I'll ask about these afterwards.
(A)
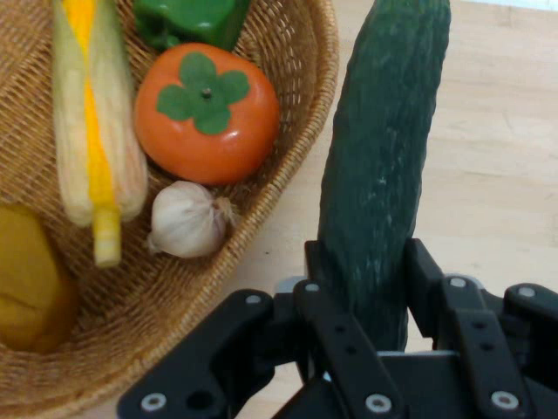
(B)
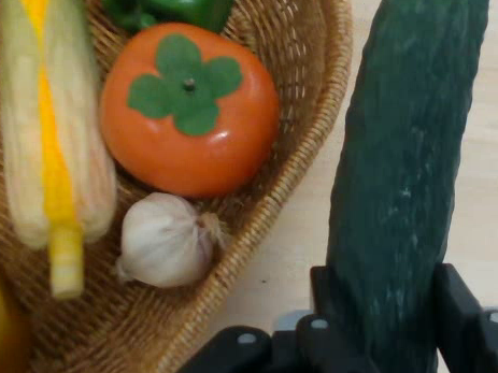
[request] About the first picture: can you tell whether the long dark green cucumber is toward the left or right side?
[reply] Right
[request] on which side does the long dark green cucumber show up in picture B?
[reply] Right
